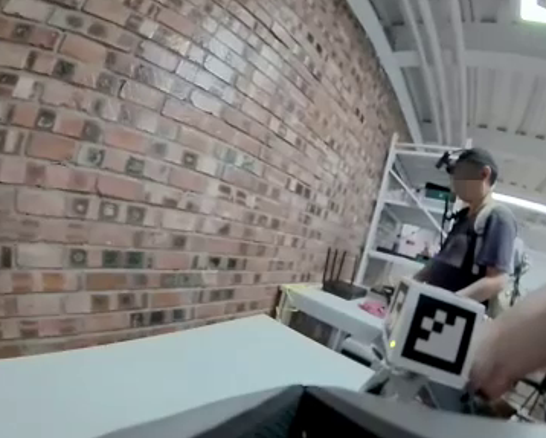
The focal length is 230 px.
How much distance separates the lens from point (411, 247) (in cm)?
207.4

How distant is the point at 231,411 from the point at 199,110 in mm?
752

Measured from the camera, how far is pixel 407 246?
2089mm

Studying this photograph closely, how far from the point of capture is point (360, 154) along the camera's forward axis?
1473 mm

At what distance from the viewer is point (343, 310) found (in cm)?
86.2

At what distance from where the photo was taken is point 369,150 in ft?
5.133

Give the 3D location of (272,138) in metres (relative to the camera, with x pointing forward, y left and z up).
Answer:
(0.899, 0.005, 0.314)

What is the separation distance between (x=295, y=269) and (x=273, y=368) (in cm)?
76.8

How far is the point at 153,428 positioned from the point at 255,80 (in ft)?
3.072

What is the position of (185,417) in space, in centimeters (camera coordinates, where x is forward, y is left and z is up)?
(6.0, 3.4, -6.9)

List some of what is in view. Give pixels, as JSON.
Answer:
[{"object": "person", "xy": [470, 228]}]

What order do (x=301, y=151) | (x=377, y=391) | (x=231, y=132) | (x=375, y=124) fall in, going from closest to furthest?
(x=377, y=391) → (x=231, y=132) → (x=301, y=151) → (x=375, y=124)

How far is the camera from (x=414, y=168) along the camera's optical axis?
191.1 cm

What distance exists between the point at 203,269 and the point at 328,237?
2.667 feet

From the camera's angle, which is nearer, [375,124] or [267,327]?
[267,327]

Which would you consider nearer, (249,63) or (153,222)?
(153,222)

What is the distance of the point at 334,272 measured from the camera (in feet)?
4.801

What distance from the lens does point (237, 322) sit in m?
0.546
